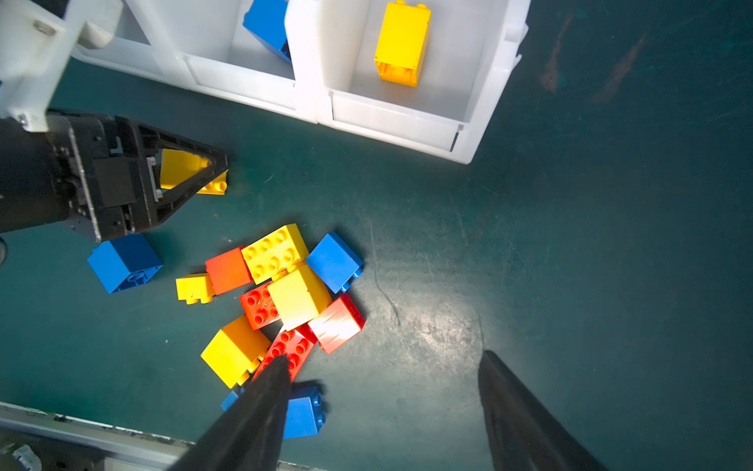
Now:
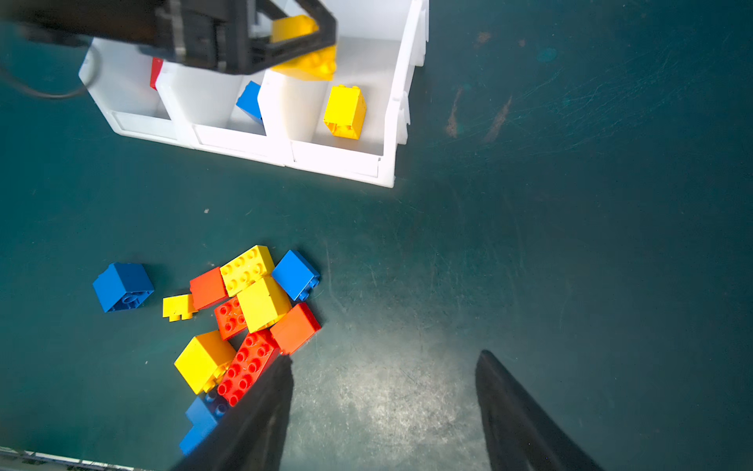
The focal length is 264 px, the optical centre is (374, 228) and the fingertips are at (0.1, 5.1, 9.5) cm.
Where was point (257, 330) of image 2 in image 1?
[295, 327]
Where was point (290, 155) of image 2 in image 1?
[329, 110]
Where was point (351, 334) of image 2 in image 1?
[401, 330]
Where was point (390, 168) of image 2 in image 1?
[475, 140]
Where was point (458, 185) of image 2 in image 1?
[549, 162]
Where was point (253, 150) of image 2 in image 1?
[274, 98]
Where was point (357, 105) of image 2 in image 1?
[425, 37]
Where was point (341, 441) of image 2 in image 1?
[389, 432]
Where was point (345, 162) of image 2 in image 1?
[409, 127]
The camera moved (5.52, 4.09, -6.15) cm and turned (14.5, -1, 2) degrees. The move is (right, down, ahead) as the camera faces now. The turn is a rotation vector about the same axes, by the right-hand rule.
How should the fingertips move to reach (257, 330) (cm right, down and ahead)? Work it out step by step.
In image 1: (295, 327)
Lens distortion: small
Corrected for the turn = (295, 327) rotated by (-14.5, 1, -2) degrees = (294, 416)
Shift in y = 416 - 330 = 86 px
Pixels from centre = 416 - 228 = 188 px
Depth = (focal length × move down - pixels from centre × move ahead) / shift = (264 × 4.09 - 188 × (-6.15)) / 86 = (1079.76 - (-1156.2)) / 86 = 2235.96 / 86 = 26.0 cm
Right of the camera ≈ -11.5 cm
Down from the camera ≈ 9.4 cm
Offset = (right, down, depth) - fingertips = (-11.5, 9.4, 26.0) - (0.1, 5.1, 9.5) = (-11.6, 4.3, 16.5) cm
Is that point where the fingertips would close? no
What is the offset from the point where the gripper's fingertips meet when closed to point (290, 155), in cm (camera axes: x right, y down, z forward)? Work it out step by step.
In image 1: (329, 110)
Lens distortion: small
Corrected for the turn = (329, 110) rotated by (-14.5, 1, -2) degrees = (334, 185)
Shift in x = 334 - 290 = 44 px
Pixels from centre = 334 - 374 = -40 px
Depth = (focal length × move right - pixels from centre × move ahead) / shift = (264 × 5.52 - (-40) × (-6.15)) / 44 = (1457.28 - 246) / 44 = 1211.28 / 44 = 27.5 cm
Right of the camera ≈ -8.8 cm
Down from the camera ≈ -7.1 cm
Offset = (right, down, depth) - fingertips = (-8.8, -7.1, 27.5) - (0.1, 5.1, 9.5) = (-8.9, -12.2, 18.0) cm
Is that point where the fingertips would close? no
